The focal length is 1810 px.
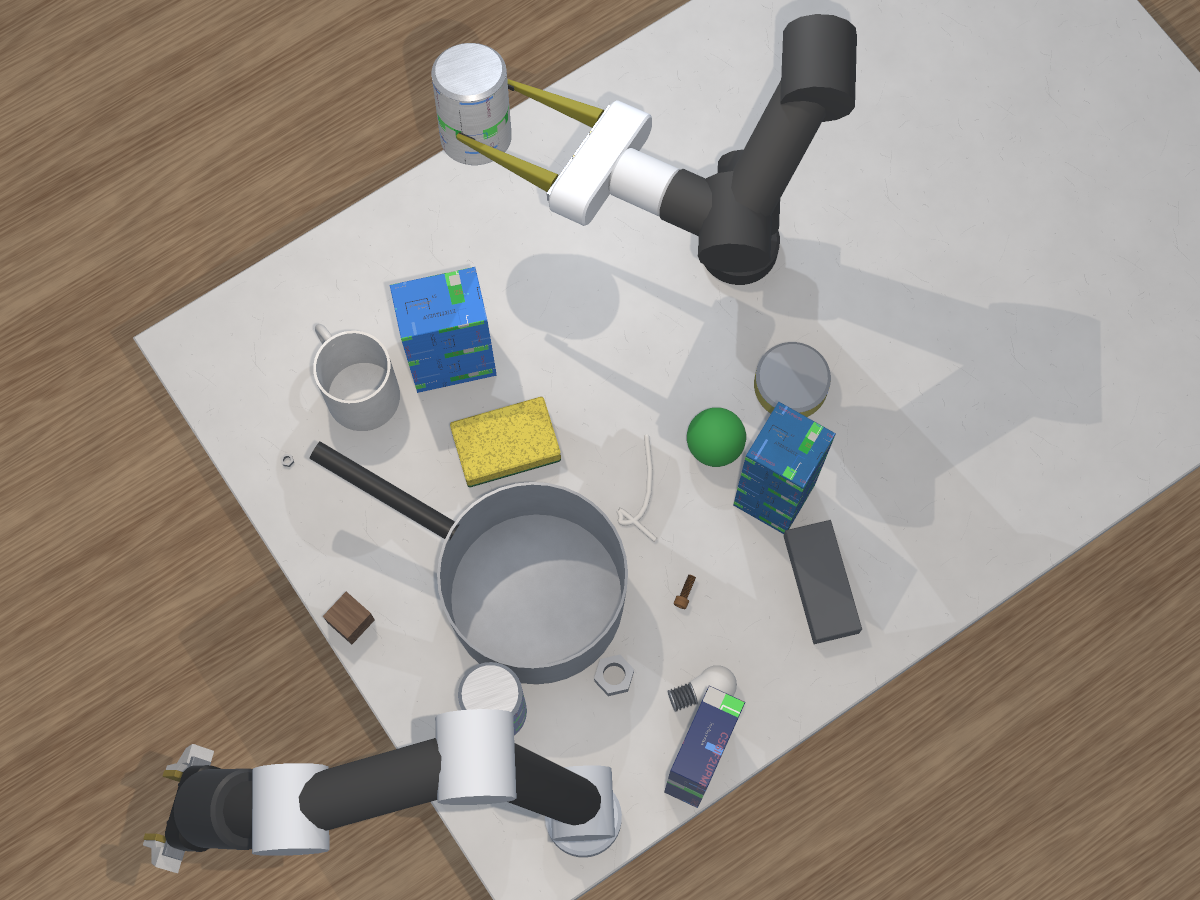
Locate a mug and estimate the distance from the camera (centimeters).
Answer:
[356, 378], 207.8 centimeters

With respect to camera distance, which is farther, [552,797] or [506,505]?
[506,505]

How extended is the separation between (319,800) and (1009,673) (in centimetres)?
153.3

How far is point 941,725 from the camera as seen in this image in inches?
106.02

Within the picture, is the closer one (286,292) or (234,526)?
(286,292)

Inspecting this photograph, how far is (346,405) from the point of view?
1.976 meters

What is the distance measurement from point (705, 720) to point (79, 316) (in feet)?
5.008

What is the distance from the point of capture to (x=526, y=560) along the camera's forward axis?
201.4 centimetres

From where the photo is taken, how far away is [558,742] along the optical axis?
1959 mm

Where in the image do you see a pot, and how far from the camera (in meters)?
(519, 572), 2.010 meters

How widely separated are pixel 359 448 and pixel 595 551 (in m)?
0.294

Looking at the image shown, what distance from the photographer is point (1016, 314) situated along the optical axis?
2104mm

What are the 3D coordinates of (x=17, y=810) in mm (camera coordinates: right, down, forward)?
(-855, 529, 2658)

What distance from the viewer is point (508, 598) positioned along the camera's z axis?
2002 millimetres

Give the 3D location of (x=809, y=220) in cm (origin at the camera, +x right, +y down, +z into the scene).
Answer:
(24.7, -27.1, 213.9)

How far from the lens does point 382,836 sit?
2647 millimetres

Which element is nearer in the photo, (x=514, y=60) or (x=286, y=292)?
(x=286, y=292)

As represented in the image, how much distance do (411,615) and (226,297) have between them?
441 millimetres

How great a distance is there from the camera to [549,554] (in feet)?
6.615
